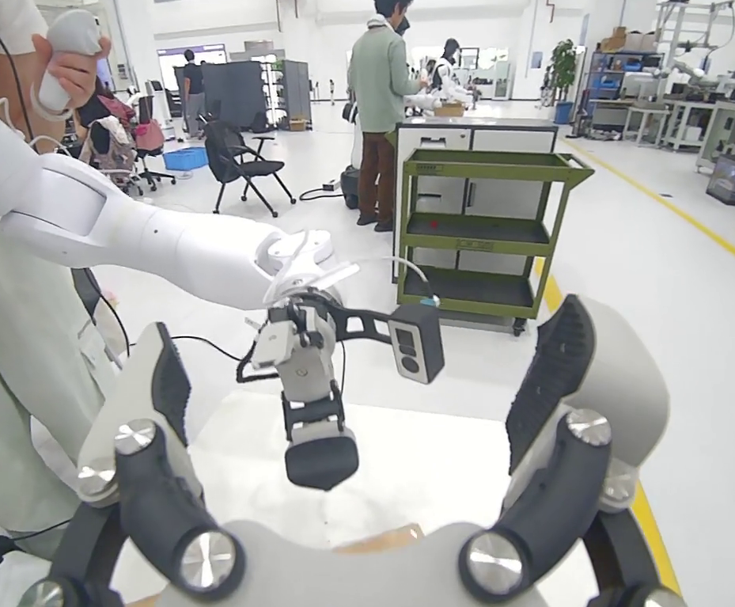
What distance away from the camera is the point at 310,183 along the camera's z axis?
11.449 feet

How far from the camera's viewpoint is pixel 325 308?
1.133 ft

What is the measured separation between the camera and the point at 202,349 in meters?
1.708

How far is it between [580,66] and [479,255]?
456.2 cm

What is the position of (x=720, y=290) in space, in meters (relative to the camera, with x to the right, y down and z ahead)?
(1.914, -0.073, 1.922)

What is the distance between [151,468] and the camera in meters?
0.070

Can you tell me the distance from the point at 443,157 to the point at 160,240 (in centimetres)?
144.0

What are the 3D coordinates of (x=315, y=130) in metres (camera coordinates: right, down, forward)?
(-0.712, -2.257, 4.876)

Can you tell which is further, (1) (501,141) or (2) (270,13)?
(2) (270,13)

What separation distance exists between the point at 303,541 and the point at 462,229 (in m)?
1.382

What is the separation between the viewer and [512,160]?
5.062 feet

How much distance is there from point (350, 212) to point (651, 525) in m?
2.607

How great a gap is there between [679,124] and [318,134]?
4552mm

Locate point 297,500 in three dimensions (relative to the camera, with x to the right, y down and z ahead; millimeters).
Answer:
(-96, 260, 493)

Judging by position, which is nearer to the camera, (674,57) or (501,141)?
(501,141)

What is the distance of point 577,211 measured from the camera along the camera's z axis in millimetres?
2937

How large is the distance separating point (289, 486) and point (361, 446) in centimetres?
11.3

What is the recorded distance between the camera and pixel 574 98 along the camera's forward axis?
4852mm

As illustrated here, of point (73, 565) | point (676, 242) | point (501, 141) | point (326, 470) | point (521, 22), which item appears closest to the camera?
point (73, 565)

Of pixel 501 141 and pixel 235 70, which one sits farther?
pixel 235 70

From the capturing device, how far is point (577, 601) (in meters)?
0.366

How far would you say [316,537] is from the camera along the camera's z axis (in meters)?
0.449

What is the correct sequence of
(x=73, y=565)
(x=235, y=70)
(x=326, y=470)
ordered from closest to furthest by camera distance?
(x=73, y=565)
(x=326, y=470)
(x=235, y=70)
